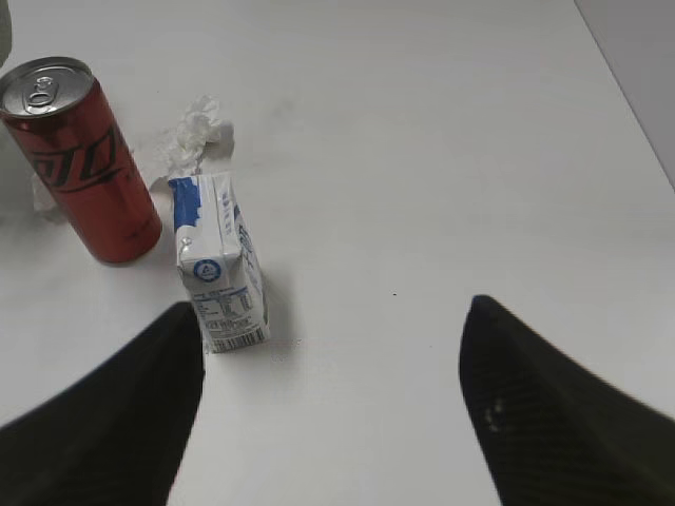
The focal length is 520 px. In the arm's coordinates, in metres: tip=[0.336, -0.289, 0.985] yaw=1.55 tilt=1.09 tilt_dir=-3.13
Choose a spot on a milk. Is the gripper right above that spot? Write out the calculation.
Milk: at (218, 270)
Where the gripper would land: below the picture
Offset right in the picture ≈ -0.063 m
Offset up in the picture ≈ 0.094 m
Picture right, in the arm's axes = (cos(yaw), sin(yaw)) = (cos(1.55), sin(1.55)) = (0.021, 1.000)
Picture up, in the arm's axes = (-sin(yaw), cos(yaw)) = (-1.000, 0.021)
Move = offset right × picture right + offset up × picture up = -0.063 × (0.021, 1.000) + 0.094 × (-1.000, 0.021) = (-0.095, -0.061) m
New position = tip + move = (0.336, -0.289) + (-0.095, -0.061) = (0.241, -0.350) m
Length of the move = √((-0.095)² + (-0.061)²) = 0.113 m
Lined up (within 0.02 m)? 0.113 ≥ 0.02, so no
